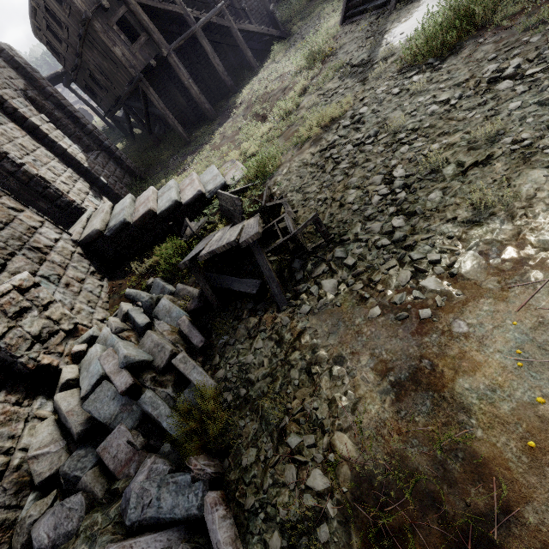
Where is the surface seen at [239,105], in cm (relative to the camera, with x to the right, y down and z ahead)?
(-204, -988, 1609)

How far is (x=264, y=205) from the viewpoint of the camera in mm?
5395

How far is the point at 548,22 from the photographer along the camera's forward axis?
15.3 feet

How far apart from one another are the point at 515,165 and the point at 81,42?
21.0 metres

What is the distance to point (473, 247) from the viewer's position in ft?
10.2

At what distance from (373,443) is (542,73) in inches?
223

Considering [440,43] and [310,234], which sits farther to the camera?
[440,43]

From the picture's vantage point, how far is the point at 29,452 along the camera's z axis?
393 centimetres

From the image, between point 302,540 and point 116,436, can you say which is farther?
point 116,436

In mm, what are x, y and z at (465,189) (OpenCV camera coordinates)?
(2522, -1128, 3627)

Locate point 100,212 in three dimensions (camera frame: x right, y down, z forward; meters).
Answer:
(-5.64, -2.02, 8.91)

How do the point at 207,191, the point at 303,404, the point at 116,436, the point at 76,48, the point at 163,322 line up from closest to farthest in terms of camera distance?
the point at 303,404, the point at 116,436, the point at 163,322, the point at 207,191, the point at 76,48

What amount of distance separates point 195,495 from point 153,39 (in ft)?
64.9

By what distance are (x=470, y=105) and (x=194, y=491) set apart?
6.78m

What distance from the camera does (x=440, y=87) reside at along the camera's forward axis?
17.4ft

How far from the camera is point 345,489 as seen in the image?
2453 millimetres

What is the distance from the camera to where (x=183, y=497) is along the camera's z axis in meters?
2.96

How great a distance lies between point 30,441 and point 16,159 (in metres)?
8.22

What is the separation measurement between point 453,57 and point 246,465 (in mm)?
8222

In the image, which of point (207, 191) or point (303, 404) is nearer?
point (303, 404)

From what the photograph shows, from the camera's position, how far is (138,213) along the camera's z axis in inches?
330

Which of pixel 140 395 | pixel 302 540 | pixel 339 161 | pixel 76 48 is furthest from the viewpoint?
pixel 76 48

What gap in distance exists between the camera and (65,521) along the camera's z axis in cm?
317
